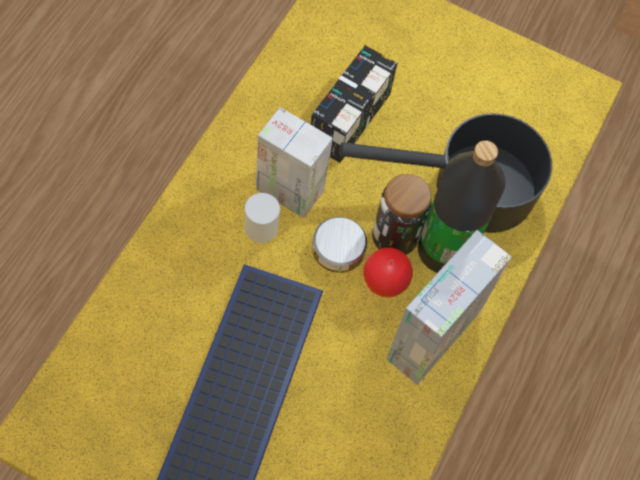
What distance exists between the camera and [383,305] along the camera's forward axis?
163.0 cm

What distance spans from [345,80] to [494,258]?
42.3 cm

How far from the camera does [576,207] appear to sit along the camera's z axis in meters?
2.666

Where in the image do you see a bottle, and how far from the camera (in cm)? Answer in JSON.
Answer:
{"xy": [461, 204], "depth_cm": 145.5}

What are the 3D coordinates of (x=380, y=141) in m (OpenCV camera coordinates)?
(0.101, -0.165, 1.758)

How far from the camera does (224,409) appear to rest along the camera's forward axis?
4.998 feet

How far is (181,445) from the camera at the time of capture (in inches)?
58.90

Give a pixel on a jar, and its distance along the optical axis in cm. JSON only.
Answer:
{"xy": [402, 213], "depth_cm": 153.7}

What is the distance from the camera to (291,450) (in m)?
1.522

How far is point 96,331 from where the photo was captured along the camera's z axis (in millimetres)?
1578

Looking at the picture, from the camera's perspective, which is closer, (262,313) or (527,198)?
(262,313)

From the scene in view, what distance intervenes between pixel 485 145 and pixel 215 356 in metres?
0.504

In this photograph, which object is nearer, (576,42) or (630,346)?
(630,346)

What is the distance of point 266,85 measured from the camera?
1.790m

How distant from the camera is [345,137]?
166.2 cm

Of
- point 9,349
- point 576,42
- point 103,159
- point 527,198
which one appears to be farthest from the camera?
point 576,42

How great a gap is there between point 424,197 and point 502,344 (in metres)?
1.029

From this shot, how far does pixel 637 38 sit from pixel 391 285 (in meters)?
1.652

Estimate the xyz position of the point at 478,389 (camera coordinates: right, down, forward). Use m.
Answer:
(0.367, 0.346, 2.438)
